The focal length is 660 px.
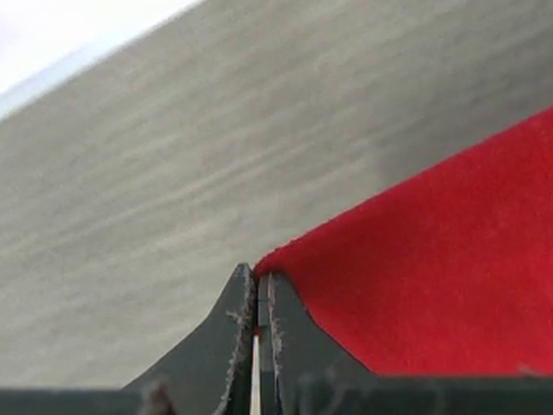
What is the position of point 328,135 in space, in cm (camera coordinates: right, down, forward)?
(1.8, -2.4, 22.3)

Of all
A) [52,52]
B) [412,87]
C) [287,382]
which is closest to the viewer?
[287,382]

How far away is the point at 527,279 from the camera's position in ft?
0.589

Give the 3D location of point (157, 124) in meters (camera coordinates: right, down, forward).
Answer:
(-0.047, -0.033, 0.259)

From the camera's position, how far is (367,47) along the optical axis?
0.701 feet

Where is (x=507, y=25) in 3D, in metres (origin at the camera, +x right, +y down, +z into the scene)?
(0.068, -0.054, 0.192)

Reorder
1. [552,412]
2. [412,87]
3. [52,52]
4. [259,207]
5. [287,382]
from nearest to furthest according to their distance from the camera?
[552,412]
[287,382]
[412,87]
[259,207]
[52,52]

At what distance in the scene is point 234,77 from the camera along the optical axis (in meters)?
0.239

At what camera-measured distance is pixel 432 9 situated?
203 millimetres

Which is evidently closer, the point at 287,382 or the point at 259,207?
the point at 287,382

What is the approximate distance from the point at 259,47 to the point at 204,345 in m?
0.156

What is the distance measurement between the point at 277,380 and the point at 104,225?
0.206 m

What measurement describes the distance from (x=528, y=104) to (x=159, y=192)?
142 mm

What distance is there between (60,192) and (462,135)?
0.176m

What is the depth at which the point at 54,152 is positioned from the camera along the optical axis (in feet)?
0.946

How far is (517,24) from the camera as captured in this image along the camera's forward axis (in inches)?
7.52

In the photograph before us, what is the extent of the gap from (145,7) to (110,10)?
0.015 m

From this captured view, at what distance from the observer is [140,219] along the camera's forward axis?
0.268m

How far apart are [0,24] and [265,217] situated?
127 mm

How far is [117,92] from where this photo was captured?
0.877ft

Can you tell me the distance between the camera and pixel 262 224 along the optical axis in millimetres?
240

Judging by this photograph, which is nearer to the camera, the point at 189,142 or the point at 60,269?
the point at 189,142

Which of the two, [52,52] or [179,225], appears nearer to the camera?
[179,225]
